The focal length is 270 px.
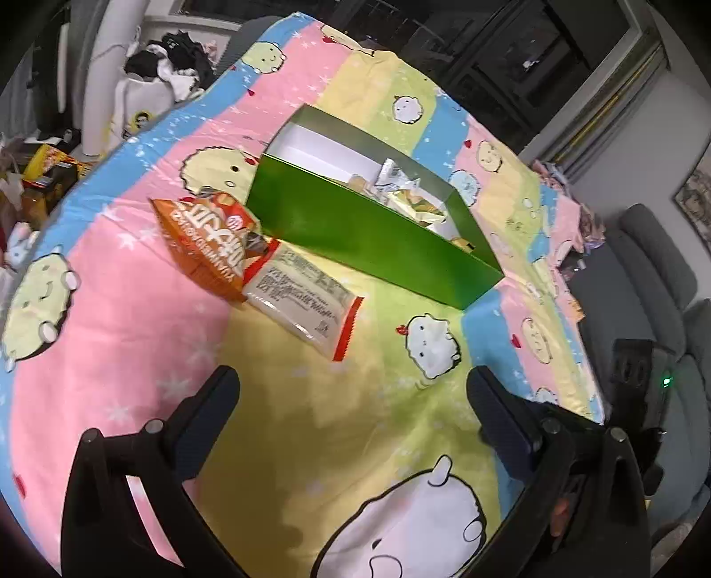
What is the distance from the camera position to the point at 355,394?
18.3 centimetres

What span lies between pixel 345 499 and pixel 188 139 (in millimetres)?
359

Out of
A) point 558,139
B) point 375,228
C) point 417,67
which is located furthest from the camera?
point 558,139

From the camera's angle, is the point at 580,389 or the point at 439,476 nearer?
the point at 439,476

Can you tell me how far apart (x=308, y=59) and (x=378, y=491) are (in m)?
0.65

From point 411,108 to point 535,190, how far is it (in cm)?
50.7

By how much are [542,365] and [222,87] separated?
0.70 meters

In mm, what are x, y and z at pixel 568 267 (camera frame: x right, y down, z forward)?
(809, -88, 807)

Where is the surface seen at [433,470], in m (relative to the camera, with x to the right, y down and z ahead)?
(0.057, 0.132, 0.163)

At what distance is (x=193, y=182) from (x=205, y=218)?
0.361ft

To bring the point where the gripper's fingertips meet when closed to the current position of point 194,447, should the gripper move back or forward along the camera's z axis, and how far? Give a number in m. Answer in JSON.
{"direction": "back", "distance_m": 0.067}

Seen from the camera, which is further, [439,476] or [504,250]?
[504,250]

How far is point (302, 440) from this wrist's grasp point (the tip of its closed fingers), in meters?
0.06

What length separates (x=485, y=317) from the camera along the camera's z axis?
0.35 meters

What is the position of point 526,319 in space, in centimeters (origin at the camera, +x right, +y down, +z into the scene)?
(31.1, 5.3, 42.5)

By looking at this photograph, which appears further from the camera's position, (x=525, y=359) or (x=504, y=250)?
(x=504, y=250)

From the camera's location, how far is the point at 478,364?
0.910 ft

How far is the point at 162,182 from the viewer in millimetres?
182

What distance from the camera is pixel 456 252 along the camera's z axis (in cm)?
24.5

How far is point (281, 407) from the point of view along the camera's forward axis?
0.15 metres

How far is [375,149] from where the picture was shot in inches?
13.90

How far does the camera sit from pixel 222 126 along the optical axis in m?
0.28

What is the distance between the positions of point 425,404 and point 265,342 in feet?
0.45

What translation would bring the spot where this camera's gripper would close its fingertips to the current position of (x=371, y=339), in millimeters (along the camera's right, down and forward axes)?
(13, 6, 94)

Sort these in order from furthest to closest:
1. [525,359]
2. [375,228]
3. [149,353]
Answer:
[525,359] → [375,228] → [149,353]

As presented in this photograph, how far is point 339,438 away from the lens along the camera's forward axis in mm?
154

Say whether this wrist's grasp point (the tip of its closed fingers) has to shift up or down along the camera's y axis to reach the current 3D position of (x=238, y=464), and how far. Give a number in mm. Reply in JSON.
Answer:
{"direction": "down", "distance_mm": 57}
